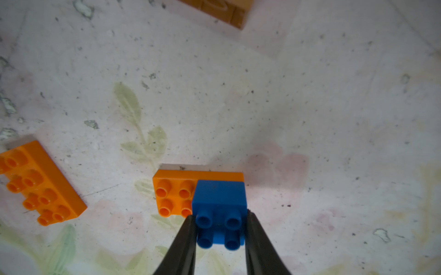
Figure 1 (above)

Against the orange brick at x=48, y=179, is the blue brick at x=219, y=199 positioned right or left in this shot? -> right
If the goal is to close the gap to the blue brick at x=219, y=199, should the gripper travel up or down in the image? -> up
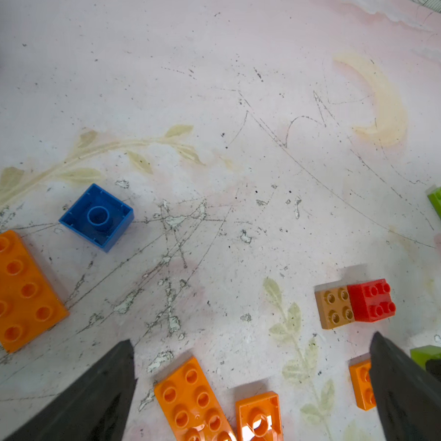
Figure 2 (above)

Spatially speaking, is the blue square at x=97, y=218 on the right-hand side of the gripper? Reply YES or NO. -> NO
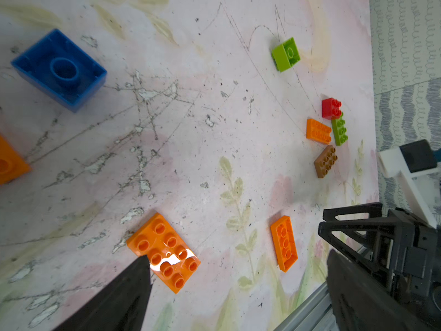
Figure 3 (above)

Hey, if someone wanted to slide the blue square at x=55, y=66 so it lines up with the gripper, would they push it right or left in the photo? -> right
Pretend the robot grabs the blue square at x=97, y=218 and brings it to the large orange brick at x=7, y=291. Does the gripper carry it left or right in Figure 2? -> left
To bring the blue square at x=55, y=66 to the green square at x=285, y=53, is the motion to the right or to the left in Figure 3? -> right
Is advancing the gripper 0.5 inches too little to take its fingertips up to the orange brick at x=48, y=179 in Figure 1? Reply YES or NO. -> YES
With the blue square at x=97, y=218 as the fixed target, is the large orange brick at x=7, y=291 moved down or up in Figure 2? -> up
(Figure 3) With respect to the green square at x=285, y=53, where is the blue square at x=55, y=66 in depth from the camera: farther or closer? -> closer
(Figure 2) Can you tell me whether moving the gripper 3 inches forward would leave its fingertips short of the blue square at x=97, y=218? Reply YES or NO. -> YES
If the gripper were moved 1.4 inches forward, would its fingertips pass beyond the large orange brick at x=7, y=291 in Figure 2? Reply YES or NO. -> NO
